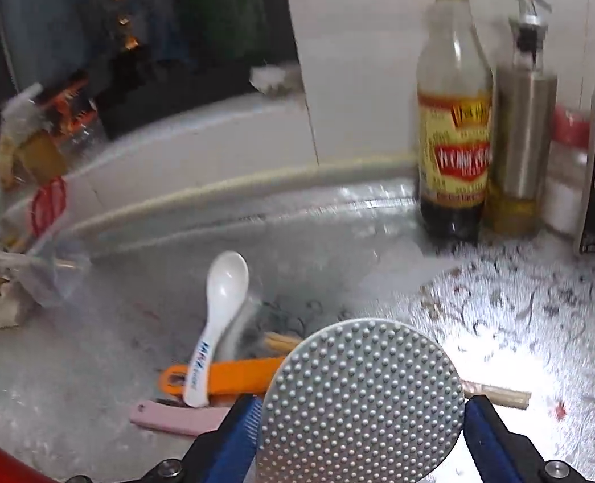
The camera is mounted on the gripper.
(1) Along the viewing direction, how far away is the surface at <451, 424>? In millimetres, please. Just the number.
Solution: 100
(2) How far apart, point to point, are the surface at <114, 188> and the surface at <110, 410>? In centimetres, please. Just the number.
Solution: 28.2
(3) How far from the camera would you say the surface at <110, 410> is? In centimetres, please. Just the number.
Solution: 24.8
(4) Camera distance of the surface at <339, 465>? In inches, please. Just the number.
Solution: 4.1
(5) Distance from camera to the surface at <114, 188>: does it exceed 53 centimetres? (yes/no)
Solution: no
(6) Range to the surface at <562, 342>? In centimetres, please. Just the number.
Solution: 19.8
